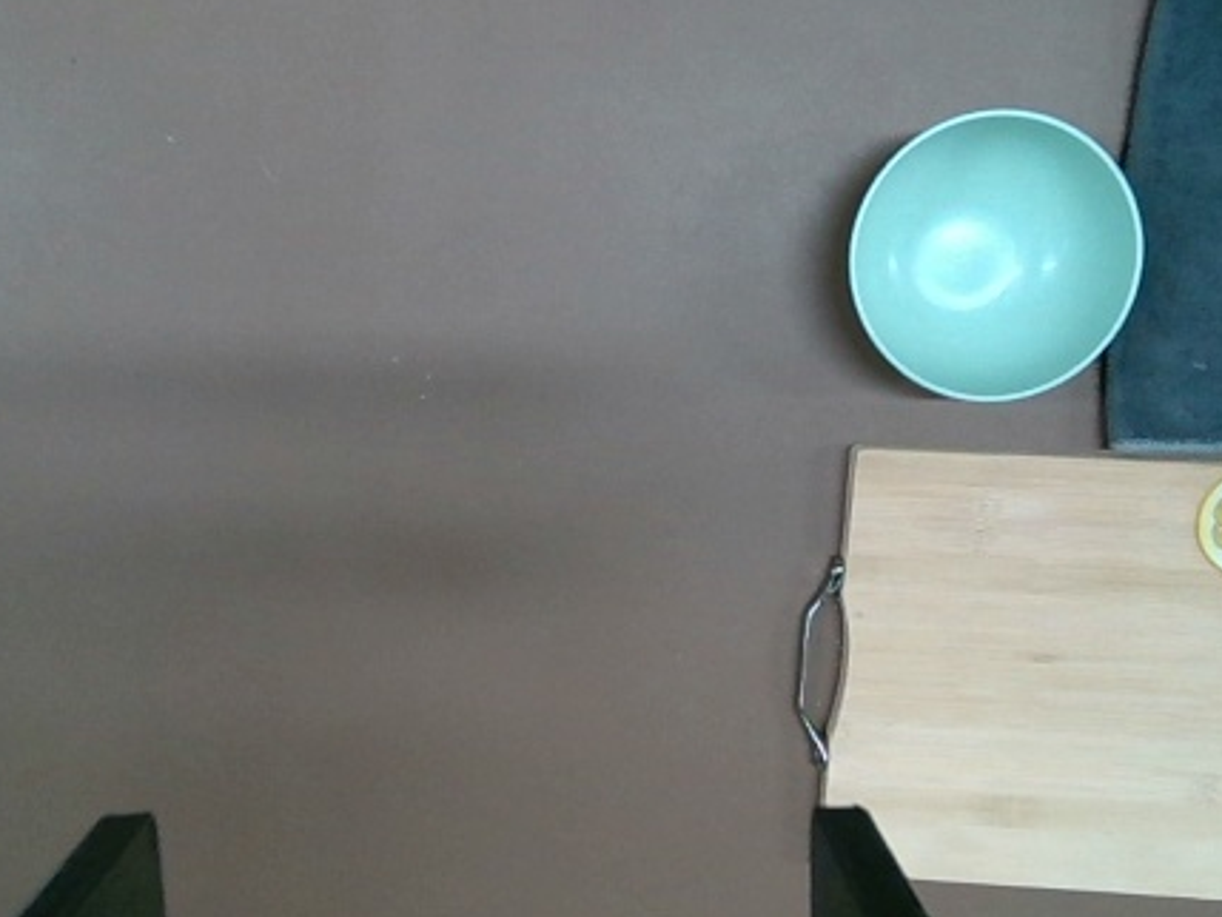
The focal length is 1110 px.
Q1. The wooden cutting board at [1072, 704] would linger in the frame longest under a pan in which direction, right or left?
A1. right

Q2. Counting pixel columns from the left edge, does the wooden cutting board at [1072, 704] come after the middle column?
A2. yes

